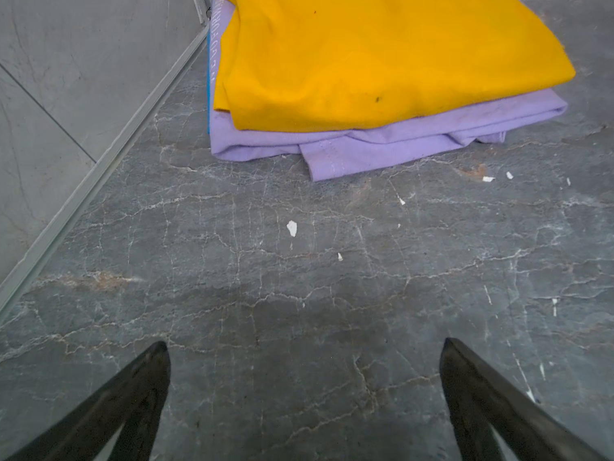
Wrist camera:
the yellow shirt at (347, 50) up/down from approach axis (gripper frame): Up by 0.09 m
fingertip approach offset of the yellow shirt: 0.12 m
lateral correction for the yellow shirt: Right
